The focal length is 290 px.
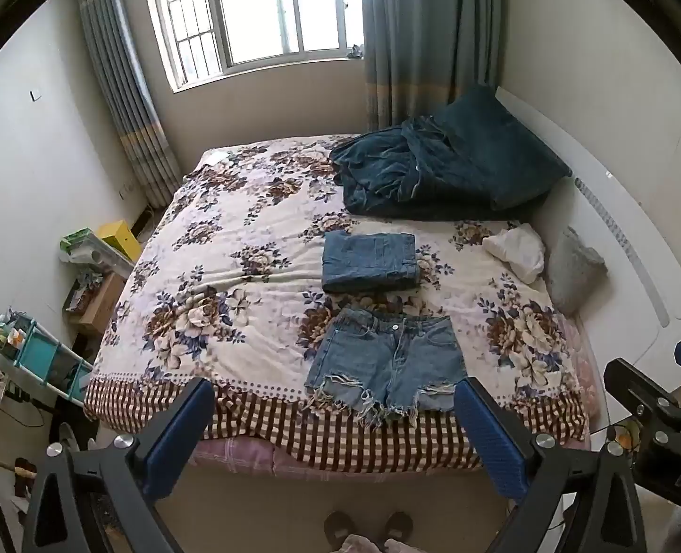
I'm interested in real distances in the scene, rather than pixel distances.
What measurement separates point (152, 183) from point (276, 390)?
226.1 cm

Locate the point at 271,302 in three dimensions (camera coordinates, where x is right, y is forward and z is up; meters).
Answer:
(-0.229, 0.938, -0.084)

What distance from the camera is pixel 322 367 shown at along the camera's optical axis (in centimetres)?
78.0

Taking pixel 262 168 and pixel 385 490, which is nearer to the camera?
pixel 385 490

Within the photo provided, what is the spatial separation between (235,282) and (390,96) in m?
1.527

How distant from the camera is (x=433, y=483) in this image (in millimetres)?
920

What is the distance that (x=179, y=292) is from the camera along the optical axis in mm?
992

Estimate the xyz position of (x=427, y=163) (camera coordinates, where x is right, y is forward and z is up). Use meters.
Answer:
(0.368, 1.132, 0.485)

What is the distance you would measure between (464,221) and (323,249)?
0.651 meters

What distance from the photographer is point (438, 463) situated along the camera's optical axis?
1.992 feet

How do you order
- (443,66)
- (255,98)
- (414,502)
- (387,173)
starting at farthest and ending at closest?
(255,98) → (443,66) → (387,173) → (414,502)

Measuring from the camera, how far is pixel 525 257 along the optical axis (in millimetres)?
982

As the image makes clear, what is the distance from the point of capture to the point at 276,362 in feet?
2.630

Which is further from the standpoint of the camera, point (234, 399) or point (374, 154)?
point (374, 154)

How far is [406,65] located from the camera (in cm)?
145.5

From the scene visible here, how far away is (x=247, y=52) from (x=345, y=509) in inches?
108.22

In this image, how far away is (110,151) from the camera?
1634 mm

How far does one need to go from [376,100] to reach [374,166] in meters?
0.765

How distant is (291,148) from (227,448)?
1601 mm

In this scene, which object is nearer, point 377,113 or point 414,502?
point 414,502

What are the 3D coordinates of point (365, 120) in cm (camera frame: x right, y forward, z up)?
(17.9, 187.4, 112.9)

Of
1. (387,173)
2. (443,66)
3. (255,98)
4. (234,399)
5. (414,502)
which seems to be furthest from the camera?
(255,98)

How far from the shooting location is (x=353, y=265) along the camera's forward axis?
2.985 ft
